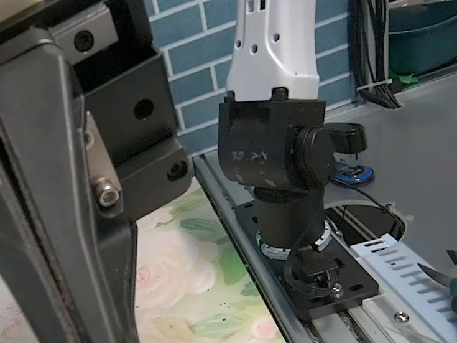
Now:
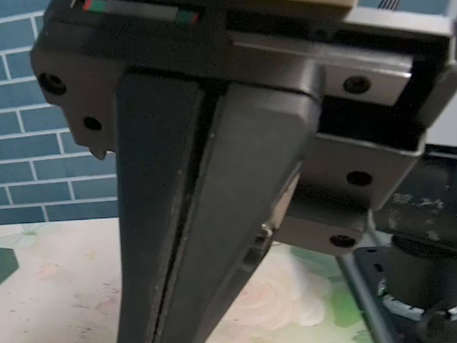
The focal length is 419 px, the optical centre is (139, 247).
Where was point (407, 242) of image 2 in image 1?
[266, 191]
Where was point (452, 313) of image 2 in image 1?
[318, 244]
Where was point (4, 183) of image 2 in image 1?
out of view
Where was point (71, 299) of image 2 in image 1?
out of view
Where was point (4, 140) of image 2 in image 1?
out of view
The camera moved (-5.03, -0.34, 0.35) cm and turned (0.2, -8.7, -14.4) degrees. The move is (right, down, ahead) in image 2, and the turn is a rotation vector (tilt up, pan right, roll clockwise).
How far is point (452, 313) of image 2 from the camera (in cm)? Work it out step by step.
Match in image 1: (318, 244)
Lens distortion: small, but non-square pixels can throw off triangulation
Depth ≈ 35.9 cm
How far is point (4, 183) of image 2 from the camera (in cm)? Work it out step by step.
Match in image 1: out of view, so can't triangulate
Depth ≈ 76.1 cm
